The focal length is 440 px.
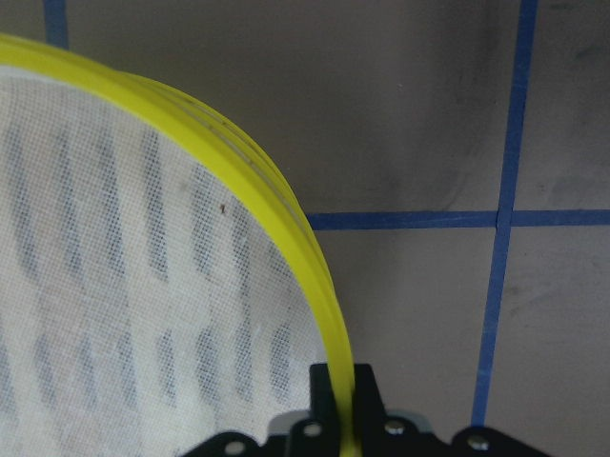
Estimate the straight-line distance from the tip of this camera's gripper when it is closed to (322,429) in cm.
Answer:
5.0

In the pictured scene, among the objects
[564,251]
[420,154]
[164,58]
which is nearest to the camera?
[164,58]

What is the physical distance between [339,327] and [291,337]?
0.110ft

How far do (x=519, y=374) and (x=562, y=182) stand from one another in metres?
0.129

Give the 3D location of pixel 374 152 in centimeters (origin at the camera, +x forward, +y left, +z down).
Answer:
(24.4, -3.7, -4.2)

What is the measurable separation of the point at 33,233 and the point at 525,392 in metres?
0.302

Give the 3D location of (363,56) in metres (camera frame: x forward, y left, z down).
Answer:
(0.231, -0.029, -0.090)

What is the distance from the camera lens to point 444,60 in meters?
0.237

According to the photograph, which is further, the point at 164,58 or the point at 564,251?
the point at 564,251

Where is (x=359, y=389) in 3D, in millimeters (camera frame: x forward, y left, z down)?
(137, -16, 50)

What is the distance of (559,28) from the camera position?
0.794 ft

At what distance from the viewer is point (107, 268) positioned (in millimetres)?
152

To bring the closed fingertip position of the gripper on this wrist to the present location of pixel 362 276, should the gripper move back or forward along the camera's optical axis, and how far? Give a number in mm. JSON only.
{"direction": "forward", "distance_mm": 100}

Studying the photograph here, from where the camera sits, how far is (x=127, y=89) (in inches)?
4.26

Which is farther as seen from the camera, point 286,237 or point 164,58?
point 164,58

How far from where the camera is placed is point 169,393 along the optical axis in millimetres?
164

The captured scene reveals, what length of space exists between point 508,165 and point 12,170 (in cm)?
24.1

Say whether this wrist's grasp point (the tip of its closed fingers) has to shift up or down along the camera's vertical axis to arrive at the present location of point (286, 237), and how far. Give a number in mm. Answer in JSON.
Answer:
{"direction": "up", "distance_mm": 55}

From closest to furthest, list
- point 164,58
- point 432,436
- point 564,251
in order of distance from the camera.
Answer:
point 432,436 < point 164,58 < point 564,251

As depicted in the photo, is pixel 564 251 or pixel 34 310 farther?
pixel 564 251

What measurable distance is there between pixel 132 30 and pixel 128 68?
1.7 centimetres

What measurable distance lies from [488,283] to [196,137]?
22.2 cm

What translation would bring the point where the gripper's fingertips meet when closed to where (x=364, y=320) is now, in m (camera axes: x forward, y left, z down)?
(0.107, -0.023, -0.002)

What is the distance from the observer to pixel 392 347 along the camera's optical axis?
0.274 meters

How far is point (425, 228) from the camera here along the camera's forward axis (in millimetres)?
259

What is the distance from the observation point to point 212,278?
15.5 cm

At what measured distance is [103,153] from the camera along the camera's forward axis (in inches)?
5.55
